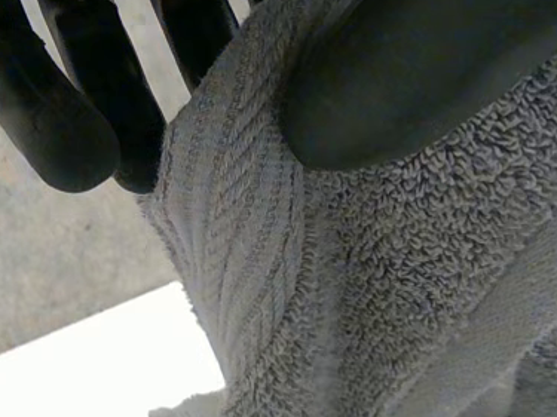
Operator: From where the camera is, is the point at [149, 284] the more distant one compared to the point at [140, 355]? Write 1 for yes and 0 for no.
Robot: 1
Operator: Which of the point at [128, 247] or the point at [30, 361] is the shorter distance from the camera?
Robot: point at [30, 361]
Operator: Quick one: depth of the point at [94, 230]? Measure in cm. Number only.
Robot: 67.2
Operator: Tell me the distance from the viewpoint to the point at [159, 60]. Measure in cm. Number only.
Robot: 68.5
